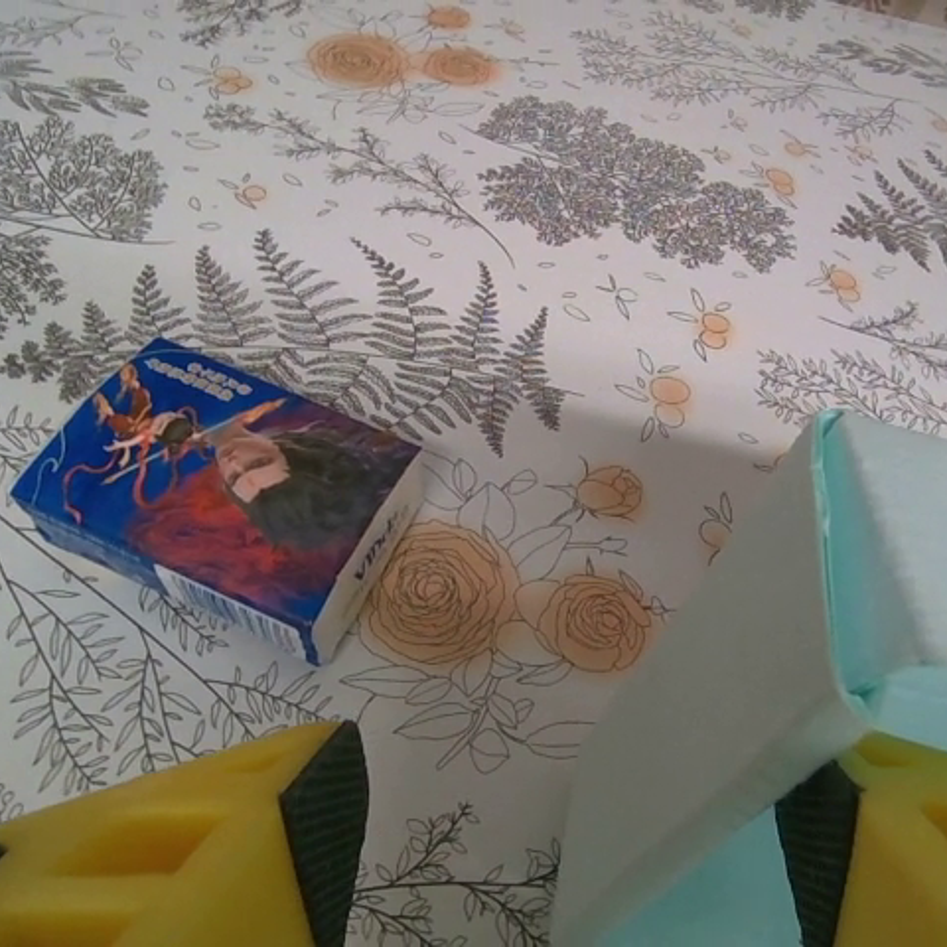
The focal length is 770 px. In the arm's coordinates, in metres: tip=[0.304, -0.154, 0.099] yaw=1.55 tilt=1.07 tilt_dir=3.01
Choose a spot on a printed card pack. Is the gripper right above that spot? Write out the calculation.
Printed card pack: at (221, 496)
Where the gripper would land: (490, 862)
Offset right in the picture ≈ -0.064 m
Offset up in the picture ≈ 0.068 m
Picture right, in the arm's axes = (cos(yaw), sin(yaw)) = (cos(1.55), sin(1.55)) = (0.021, 1.000)
Picture up, in the arm's axes = (-sin(yaw), cos(yaw)) = (-1.000, 0.021)
Move = offset right × picture right + offset up × picture up = -0.064 × (0.021, 1.000) + 0.068 × (-1.000, 0.021) = (-0.069, -0.063) m
New position = tip + move = (0.304, -0.154) + (-0.069, -0.063) = (0.235, -0.217) m
Length of the move = √((-0.069)² + (-0.063)²) = 0.093 m
Lined up (within 0.02 m)? 0.093 ≥ 0.02, so no
